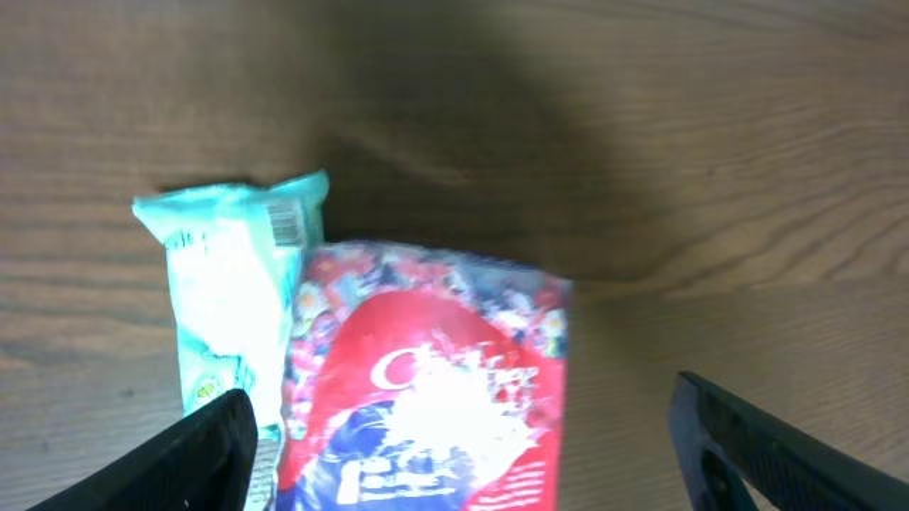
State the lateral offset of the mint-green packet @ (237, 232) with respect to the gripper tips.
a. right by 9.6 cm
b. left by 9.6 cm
b.

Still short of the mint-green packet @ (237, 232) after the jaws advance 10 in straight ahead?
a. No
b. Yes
a.

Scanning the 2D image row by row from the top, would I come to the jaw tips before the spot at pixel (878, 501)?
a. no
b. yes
b.

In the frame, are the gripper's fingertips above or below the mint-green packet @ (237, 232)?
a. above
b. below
b.

